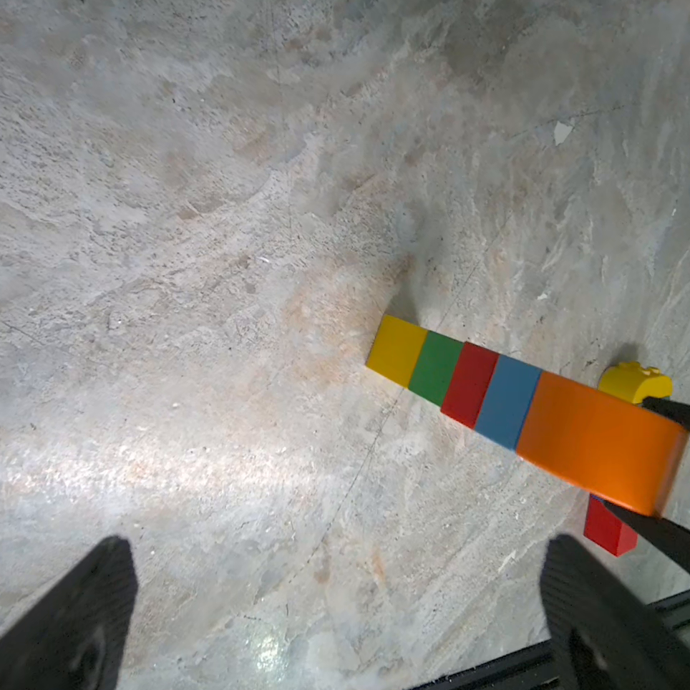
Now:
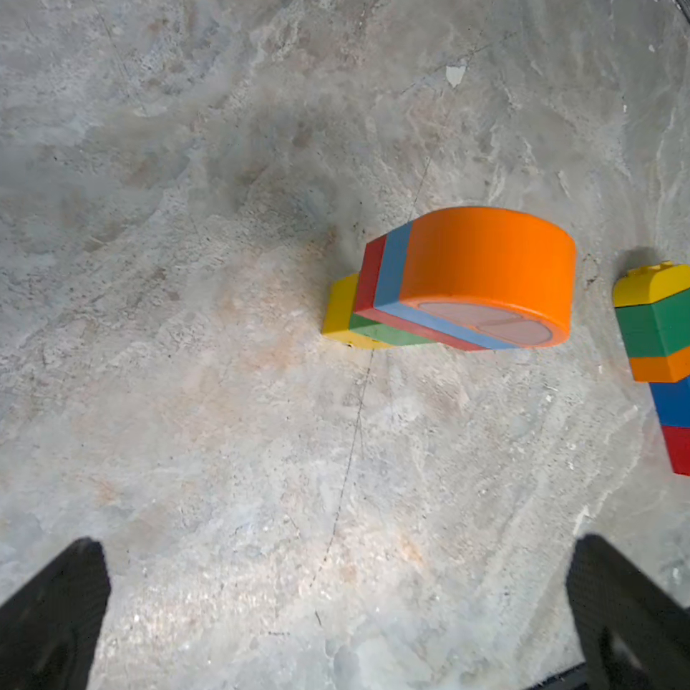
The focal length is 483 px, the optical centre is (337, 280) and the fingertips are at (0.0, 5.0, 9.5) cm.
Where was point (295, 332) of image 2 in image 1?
[347, 352]
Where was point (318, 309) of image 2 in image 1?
[373, 334]
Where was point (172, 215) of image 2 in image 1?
[273, 202]
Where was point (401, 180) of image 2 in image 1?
[482, 225]
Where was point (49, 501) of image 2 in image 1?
[79, 469]
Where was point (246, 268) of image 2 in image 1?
[324, 277]
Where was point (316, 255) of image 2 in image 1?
[388, 280]
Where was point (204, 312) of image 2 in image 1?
[273, 312]
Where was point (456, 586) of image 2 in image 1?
[400, 599]
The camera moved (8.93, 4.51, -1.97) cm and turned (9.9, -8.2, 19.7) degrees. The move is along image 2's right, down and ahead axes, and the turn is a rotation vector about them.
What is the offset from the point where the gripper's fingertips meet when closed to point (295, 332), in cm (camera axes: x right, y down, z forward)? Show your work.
Match in image 1: (347, 352)
Lens distortion: small
With the camera's turn undone = (347, 352) rotated by (-9.9, 8.2, -19.7) degrees = (458, 421)
Shift in x = 458 - 295 = 163 px
Pixels from centre = 458 - 337 = 121 px
Depth = (focal length * move right - pixels from centre * move ahead) / shift = (483 * 8.93 - 121 * (-1.97)) / 163 = (4313.19 - (-238.37)) / 163 = 4551.56 / 163 = 27.9 cm
Right of the camera: about -2.4 cm
Down from the camera: about 2.8 cm
Offset = (right, down, depth) - fingertips = (-2.4, 2.8, 27.9) - (0.0, 5.0, 9.5) = (-2.4, -2.2, 18.4) cm
Between the fingers? no
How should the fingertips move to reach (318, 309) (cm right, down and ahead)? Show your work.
Match in image 1: (373, 334)
Lens distortion: small
With the camera's turn undone = (373, 334) rotated by (-9.9, 8.2, -19.7) degrees = (477, 393)
Shift in x = 477 - 318 = 159 px
Pixels from centre = 477 - 337 = 140 px
Depth = (focal length * move right - pixels from centre * move ahead) / shift = (483 * 8.93 - 140 * (-1.97)) / 159 = (4313.19 - (-275.8)) / 159 = 4588.99 / 159 = 28.9 cm
Right of the camera = (x - centre x) * depth / focal length = (318 - 337) * 28.9 / 483 = -1.1 cm
Down from the camera = (y - centre y) * depth / focal length = (309 - 280) * 28.9 / 483 = 1.7 cm
Offset = (right, down, depth) - fingertips = (-1.1, 1.7, 28.9) - (0.0, 5.0, 9.5) = (-1.1, -3.3, 19.4) cm
Between the fingers? no
